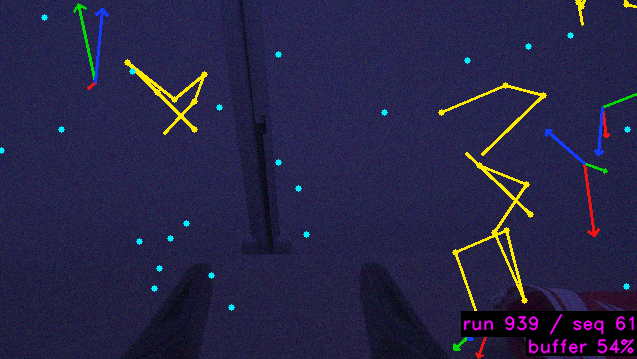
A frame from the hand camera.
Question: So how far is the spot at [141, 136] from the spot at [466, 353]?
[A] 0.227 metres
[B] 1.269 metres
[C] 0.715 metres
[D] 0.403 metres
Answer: C

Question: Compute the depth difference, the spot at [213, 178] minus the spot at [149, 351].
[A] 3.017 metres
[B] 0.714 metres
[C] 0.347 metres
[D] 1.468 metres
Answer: B

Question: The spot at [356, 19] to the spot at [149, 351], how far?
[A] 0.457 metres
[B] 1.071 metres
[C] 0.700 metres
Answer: C

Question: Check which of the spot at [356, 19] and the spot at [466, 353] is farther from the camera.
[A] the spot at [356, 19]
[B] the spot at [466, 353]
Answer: A

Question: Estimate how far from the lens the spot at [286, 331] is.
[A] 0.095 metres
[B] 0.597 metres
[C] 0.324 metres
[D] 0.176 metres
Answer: C

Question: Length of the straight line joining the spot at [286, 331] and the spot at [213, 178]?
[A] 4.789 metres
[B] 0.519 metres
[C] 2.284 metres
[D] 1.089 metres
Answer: B

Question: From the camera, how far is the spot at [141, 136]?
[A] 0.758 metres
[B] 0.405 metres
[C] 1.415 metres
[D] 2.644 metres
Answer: A

